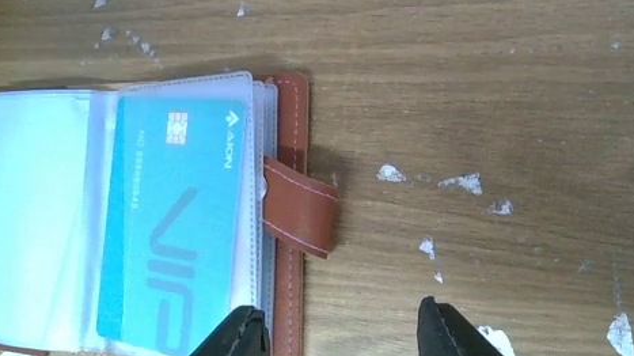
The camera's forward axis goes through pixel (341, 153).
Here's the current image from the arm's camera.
Relative to the point where the closed fingertips meet, find the position of the teal credit card along the camera axes x right, y down, z forward. Give the answer in cm.
[-5.5, -3.5, 8.1]

